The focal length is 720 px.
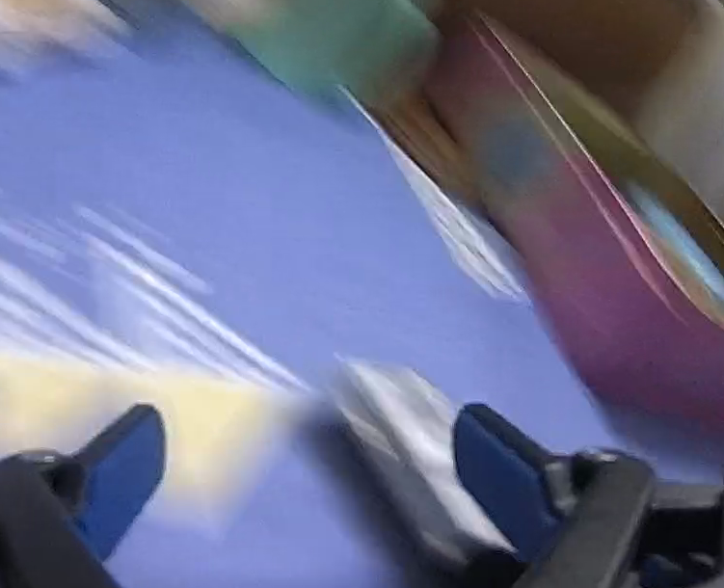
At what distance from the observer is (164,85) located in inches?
12.21

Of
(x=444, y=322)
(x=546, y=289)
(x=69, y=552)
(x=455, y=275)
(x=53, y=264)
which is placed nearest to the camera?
(x=69, y=552)

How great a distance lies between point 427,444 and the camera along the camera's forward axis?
0.641ft

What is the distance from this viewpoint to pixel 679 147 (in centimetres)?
76.8

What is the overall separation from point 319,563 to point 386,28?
31.3 cm

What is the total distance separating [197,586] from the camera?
14.7 centimetres

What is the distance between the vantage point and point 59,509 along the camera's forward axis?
0.082m

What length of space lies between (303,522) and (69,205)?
0.119m

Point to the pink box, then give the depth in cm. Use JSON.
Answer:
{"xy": [639, 285], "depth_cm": 33.7}

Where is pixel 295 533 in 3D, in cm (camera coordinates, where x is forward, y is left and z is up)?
(17.6, 1.6, -6.1)

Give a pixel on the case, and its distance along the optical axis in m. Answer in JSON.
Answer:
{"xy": [399, 447], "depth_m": 0.191}

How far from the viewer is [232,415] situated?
0.192 meters

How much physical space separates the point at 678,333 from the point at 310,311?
0.197 metres

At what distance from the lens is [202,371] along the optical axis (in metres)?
0.197

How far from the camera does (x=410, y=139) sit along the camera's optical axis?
0.446 metres

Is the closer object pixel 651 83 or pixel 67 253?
pixel 67 253

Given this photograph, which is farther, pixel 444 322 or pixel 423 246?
pixel 423 246

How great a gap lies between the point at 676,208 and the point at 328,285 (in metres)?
0.513

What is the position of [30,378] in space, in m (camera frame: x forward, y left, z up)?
(0.158, 0.079, -0.021)
